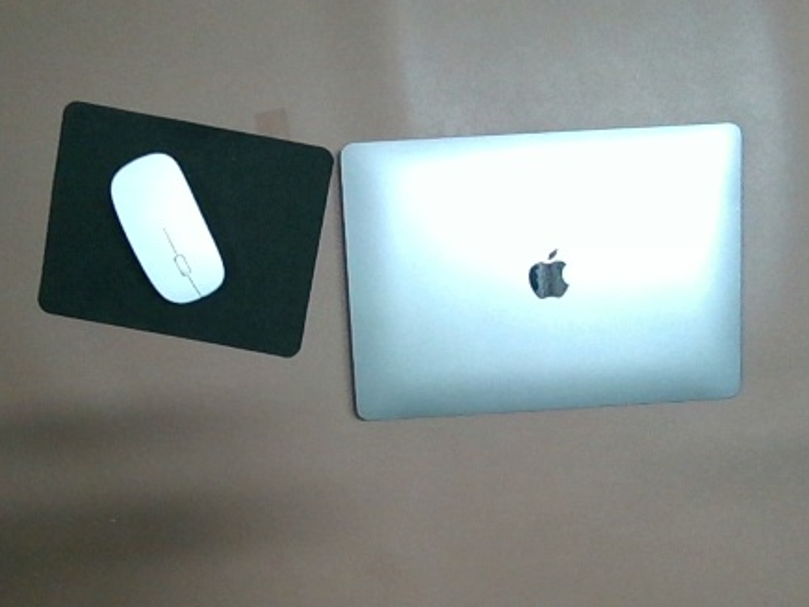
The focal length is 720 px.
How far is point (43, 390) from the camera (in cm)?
55.6
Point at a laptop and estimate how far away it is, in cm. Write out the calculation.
Position in the image: (559, 268)
Opposite edges: (347, 282), (742, 261)
Size in pixels = √((742 − 347)² + (282 − 261)²) = 396 px
Real size ≈ 30.3 cm
Depth = focal length × real size ÷ size in pixels = 720 × 30.3 ÷ 396 = 55.1 cm
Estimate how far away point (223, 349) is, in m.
0.555
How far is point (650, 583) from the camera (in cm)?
58.4
